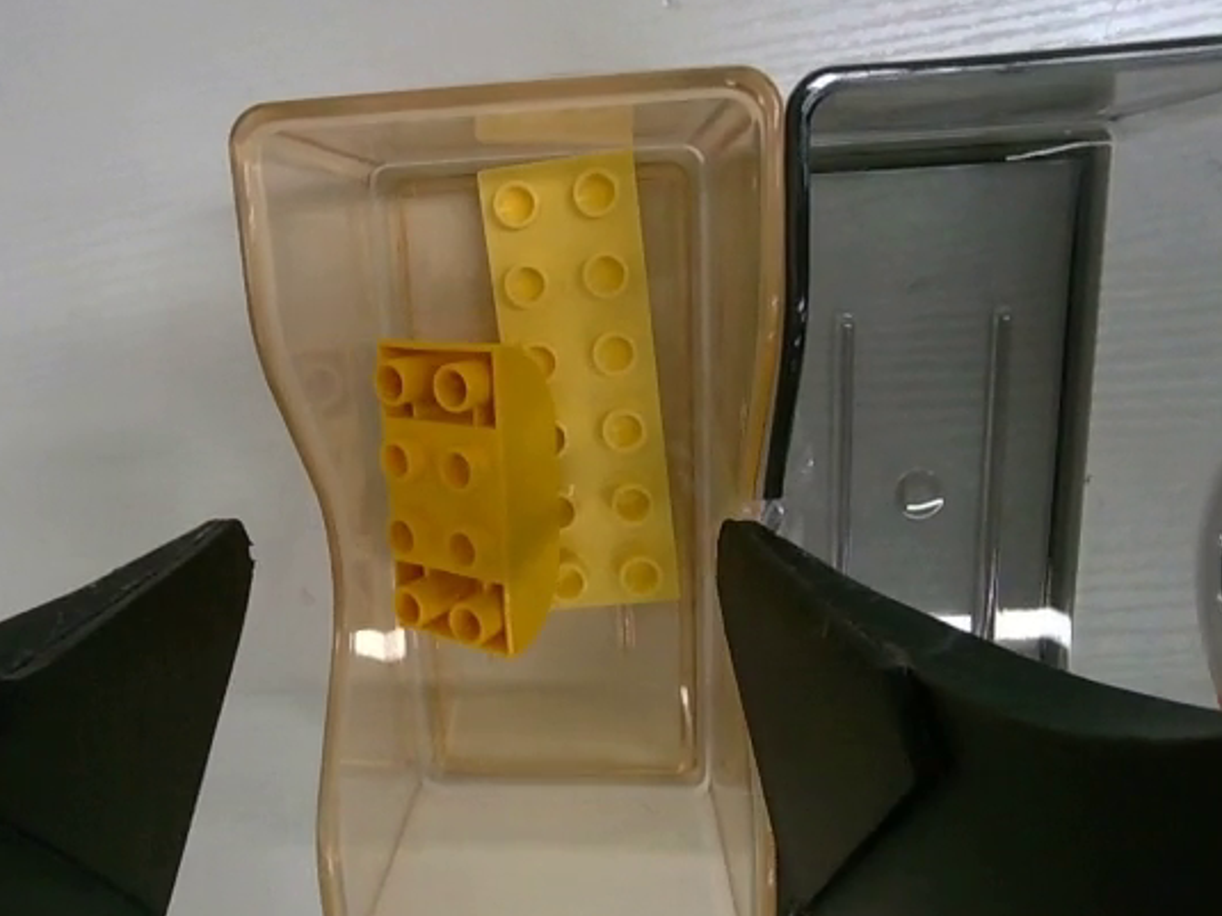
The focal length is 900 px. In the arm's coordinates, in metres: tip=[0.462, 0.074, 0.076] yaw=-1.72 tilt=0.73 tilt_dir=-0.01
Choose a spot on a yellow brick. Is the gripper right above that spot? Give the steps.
Yellow brick: pixel (563, 222)
Going straight down, the gripper lands at: (495, 507)
Gap right in the image ≈ 0.012 m
Gap up in the image ≈ 0.054 m
Image right, in the arm's axes = (cos(yaw), sin(yaw)) = (cos(-1.72), sin(-1.72)) = (-0.149, -0.989)
Image up, in the arm's axes = (-sin(yaw), cos(yaw)) = (0.989, -0.149)
Move = gap right · image right + gap up · image up = 0.012 · (-0.149, -0.989) + 0.054 · (0.989, -0.149) = (0.052, -0.020) m
New position = tip + move = (0.462, 0.074) + (0.052, -0.020) = (0.514, 0.054) m
Length of the move = √(0.052² + (-0.020)²) = 0.056 m
Lined up (within 0.02 m)? 0.056 ≥ 0.02, so no
